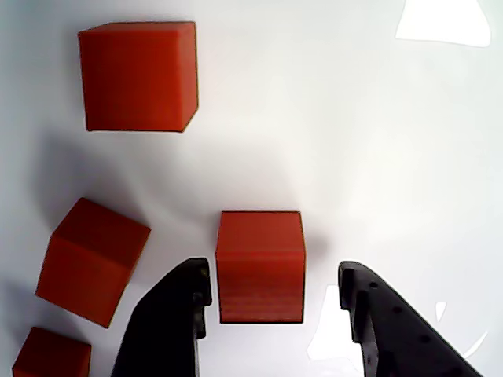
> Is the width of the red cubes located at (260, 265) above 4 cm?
nope
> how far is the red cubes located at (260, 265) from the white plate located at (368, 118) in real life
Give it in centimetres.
4.2 cm
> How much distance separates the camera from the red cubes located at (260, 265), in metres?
0.091 m
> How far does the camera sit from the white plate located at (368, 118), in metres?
0.098 m
